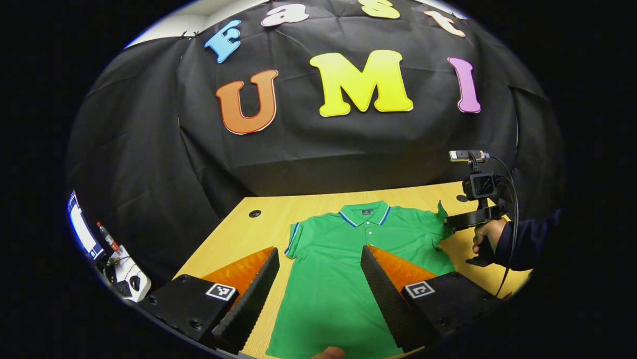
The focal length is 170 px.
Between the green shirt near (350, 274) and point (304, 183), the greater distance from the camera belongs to point (304, 183).
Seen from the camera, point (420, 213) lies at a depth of 45.4 cm.
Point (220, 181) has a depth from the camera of 73.6 cm.
